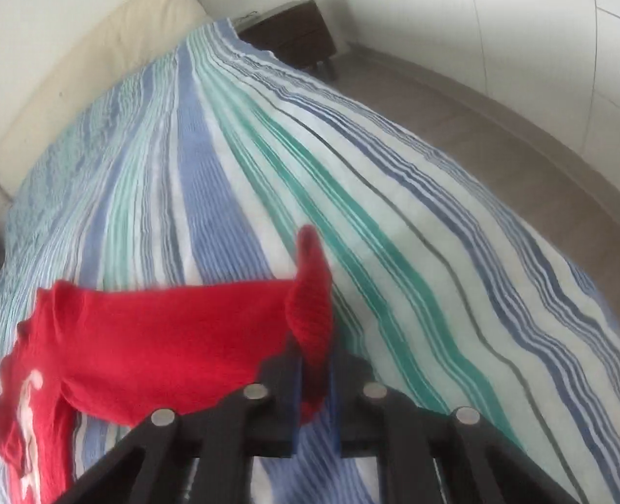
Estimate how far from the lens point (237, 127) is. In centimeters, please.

Around 31.6 centimeters

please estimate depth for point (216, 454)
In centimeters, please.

Around 5.3 centimeters

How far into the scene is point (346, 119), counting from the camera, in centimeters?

Around 24.0 centimeters

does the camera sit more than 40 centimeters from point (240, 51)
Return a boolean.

True

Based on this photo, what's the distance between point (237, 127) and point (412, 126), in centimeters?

Around 87.6 centimeters

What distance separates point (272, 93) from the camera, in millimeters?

Around 343 millimeters

